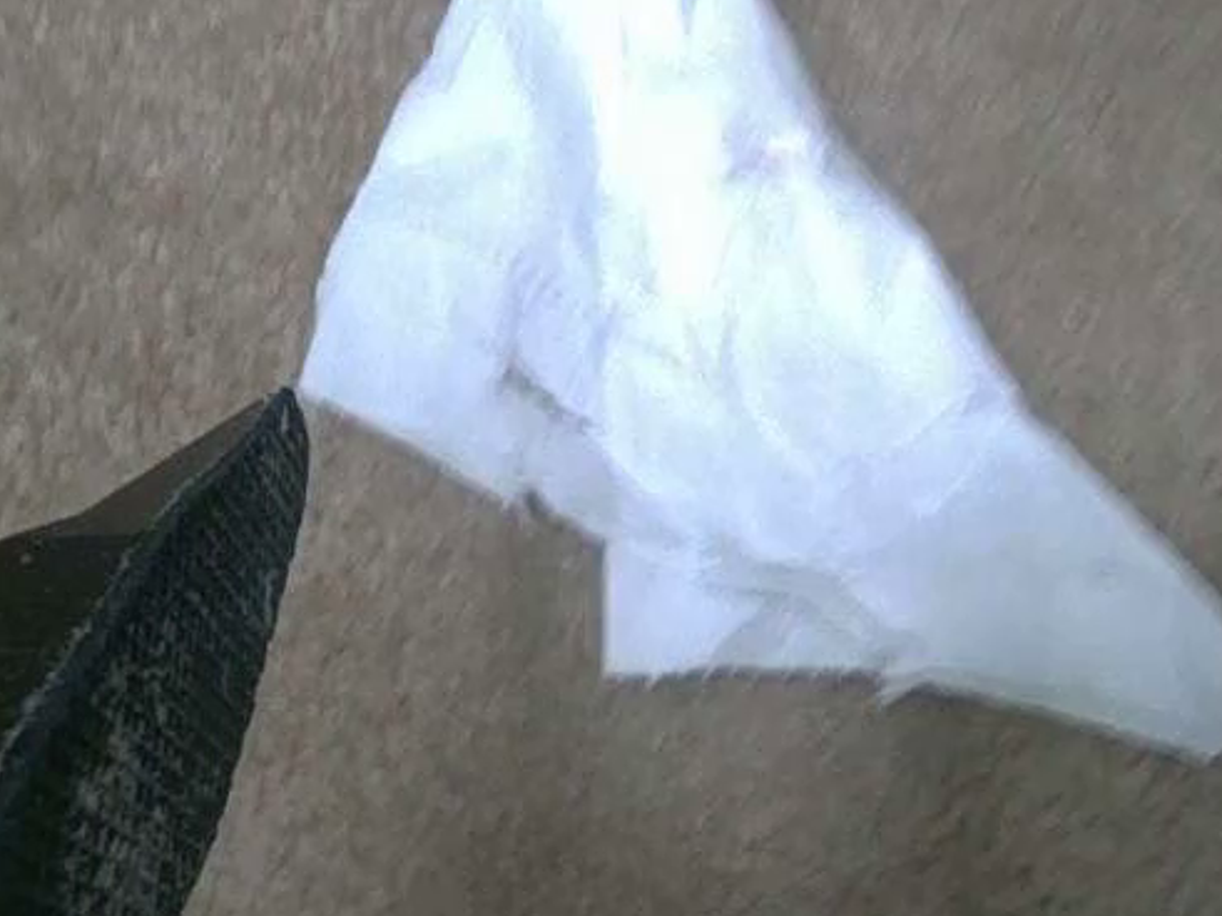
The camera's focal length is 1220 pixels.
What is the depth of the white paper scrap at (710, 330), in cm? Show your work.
Real size ≈ 6.9 cm
Opposite edges: (489, 494), (889, 199)
Size in pixels = √((889 − 489)² + (494 − 199)²) = 497 px
Depth = focal length × real size / size in pixels = 1220 × 6.9 / 497 = 16.9 cm
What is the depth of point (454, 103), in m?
0.183
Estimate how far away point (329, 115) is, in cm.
19.7
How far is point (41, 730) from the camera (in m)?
0.080
